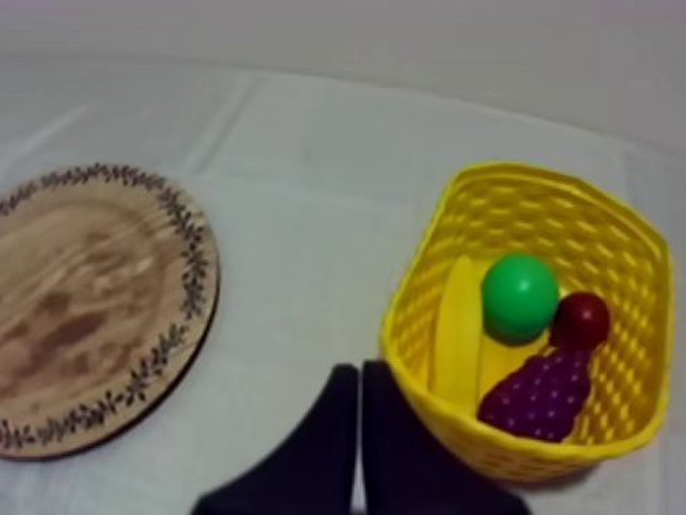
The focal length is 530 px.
Input: What depth does the camera see the banana at in cm? A rough figure will do.
Output: 35
Input: Judging by depth only, is the surface at (371, 28) nearer to the viewer than the yellow basket at pixel (530, 192)? Answer yes or no.
Output: no
